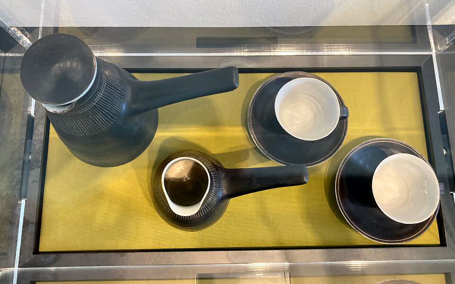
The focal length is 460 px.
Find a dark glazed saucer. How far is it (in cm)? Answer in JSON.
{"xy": [363, 197], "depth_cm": 57.5}
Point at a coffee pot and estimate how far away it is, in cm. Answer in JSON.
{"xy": [105, 98], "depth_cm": 47.9}
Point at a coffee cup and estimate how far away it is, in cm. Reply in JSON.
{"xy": [309, 108], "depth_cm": 59.7}
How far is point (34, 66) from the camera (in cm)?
44.9
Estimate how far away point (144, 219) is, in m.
0.595
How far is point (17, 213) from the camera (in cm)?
59.5
